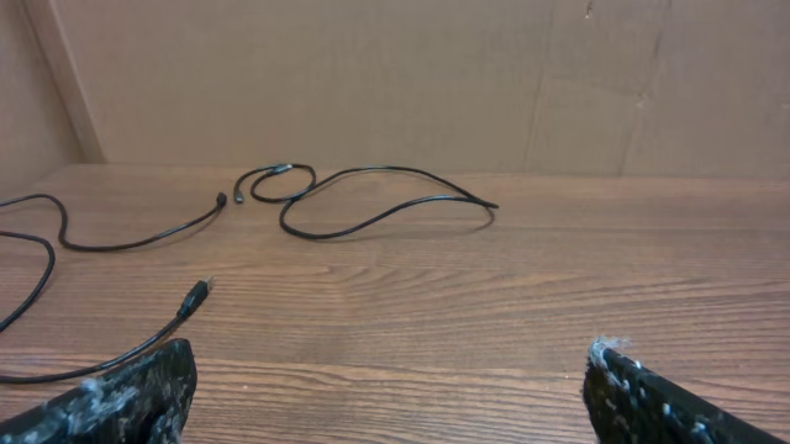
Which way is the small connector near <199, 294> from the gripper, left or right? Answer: left
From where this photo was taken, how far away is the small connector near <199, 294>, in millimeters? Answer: 363 mm
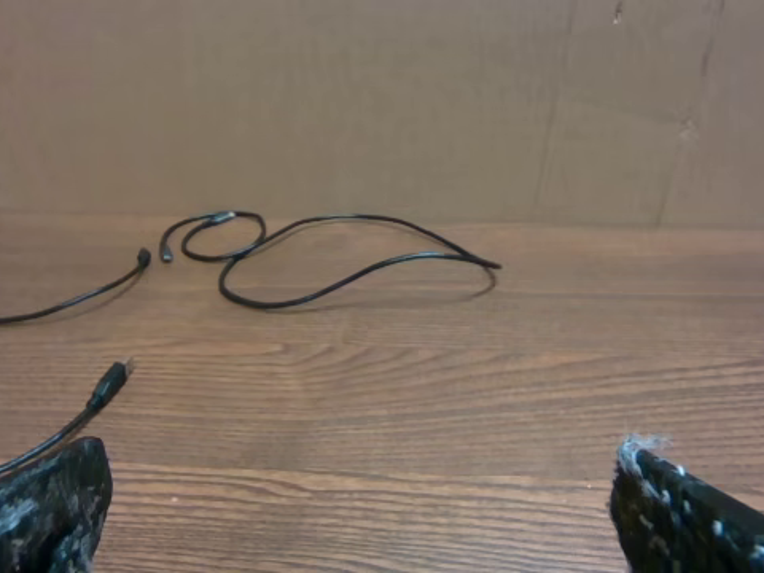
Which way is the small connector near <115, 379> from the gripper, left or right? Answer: left
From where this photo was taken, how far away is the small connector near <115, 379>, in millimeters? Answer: 364 mm
